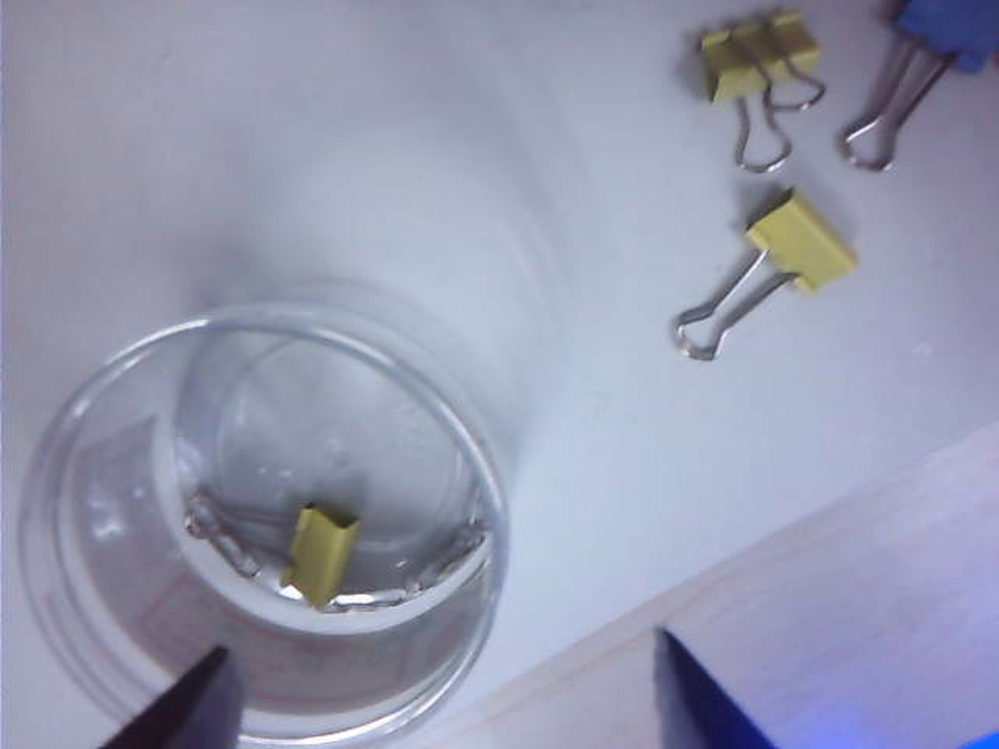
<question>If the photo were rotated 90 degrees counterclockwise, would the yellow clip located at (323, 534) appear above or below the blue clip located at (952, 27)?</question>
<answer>Below.</answer>
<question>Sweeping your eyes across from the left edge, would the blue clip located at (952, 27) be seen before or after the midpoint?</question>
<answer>After.</answer>
